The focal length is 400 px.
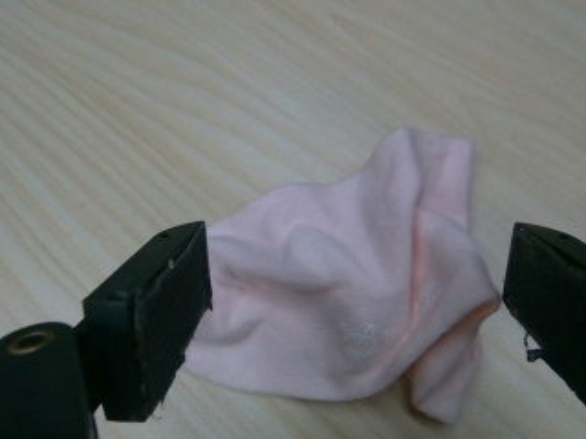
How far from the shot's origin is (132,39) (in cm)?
19.2

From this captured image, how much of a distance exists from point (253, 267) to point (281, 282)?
0.43 inches

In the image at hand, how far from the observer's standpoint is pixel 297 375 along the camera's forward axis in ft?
0.43

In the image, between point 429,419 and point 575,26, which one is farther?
point 575,26

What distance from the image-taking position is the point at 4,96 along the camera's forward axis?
0.619 ft

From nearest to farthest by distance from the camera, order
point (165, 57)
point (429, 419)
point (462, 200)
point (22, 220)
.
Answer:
point (429, 419)
point (462, 200)
point (22, 220)
point (165, 57)

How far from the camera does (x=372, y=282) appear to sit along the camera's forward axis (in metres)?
0.14

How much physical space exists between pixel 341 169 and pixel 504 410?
0.328ft

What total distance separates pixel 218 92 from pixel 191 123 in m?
0.02

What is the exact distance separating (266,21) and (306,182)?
87 mm

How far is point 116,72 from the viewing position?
0.612 ft

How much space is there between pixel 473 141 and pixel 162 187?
12.6 cm

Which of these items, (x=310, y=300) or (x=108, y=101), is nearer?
(x=310, y=300)

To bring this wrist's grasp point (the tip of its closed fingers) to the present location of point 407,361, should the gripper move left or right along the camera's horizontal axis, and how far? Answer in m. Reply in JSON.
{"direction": "right", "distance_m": 0.020}

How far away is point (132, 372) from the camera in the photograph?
0.06 m

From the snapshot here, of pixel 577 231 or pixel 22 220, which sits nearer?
pixel 577 231

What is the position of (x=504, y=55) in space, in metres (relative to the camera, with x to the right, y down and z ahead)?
(0.092, -0.072, 0.167)

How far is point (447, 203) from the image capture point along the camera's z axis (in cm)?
14.4

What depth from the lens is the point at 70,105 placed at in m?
0.18

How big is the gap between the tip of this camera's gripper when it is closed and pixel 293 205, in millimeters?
42

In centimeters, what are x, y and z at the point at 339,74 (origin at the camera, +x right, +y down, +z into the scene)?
(2.1, -6.4, 17.3)

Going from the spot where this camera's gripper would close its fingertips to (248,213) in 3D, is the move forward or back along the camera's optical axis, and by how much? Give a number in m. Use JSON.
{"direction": "forward", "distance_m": 0.039}

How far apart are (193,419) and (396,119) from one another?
133 millimetres

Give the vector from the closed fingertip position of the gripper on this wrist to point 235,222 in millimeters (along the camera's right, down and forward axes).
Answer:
(-38, -5, 39)

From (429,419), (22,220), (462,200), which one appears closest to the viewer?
(429,419)

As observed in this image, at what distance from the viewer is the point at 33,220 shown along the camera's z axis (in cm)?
16.4

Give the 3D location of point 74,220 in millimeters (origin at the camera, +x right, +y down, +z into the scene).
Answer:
(-85, 0, 162)
